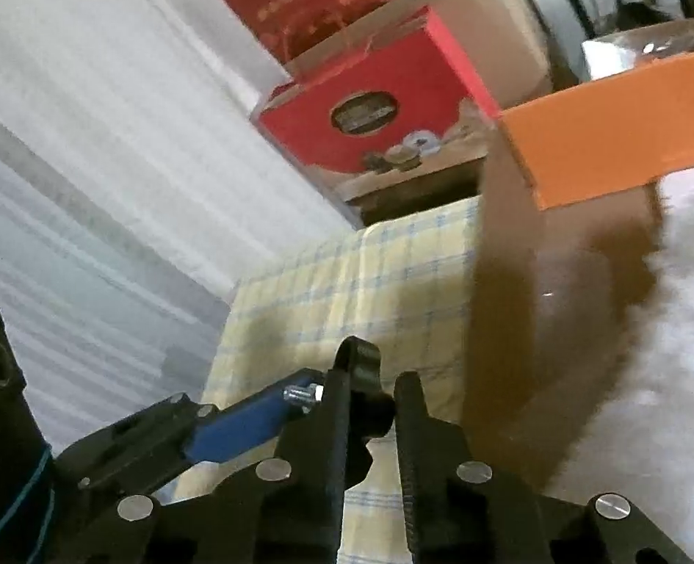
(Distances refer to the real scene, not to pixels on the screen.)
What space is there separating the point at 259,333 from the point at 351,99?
368 mm

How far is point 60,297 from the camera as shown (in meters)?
0.51

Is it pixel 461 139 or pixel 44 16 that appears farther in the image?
pixel 461 139

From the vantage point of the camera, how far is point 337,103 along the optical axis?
0.64 metres

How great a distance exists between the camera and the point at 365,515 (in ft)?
0.94

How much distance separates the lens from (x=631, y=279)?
0.25 metres

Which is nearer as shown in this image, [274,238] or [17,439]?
[17,439]

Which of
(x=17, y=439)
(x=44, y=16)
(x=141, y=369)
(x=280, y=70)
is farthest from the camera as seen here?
(x=280, y=70)

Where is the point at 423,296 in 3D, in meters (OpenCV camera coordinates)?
(0.061, 0.012, 0.361)

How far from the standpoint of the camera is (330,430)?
0.320 ft

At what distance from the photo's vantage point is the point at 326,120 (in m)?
0.67

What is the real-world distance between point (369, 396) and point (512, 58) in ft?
2.12

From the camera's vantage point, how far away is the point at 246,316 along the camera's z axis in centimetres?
51.8

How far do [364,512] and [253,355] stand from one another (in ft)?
0.75

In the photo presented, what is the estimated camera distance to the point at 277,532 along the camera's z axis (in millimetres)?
73

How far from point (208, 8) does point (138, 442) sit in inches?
26.72

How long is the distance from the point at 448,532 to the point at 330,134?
689mm

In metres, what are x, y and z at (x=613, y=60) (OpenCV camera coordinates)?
(0.375, -0.312, 0.504)

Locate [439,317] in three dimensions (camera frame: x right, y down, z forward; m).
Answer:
(0.070, 0.027, 0.340)

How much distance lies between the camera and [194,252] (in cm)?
53.6

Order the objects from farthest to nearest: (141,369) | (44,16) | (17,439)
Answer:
(141,369) → (44,16) → (17,439)

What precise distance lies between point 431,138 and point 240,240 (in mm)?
323

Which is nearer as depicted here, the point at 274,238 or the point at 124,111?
the point at 124,111
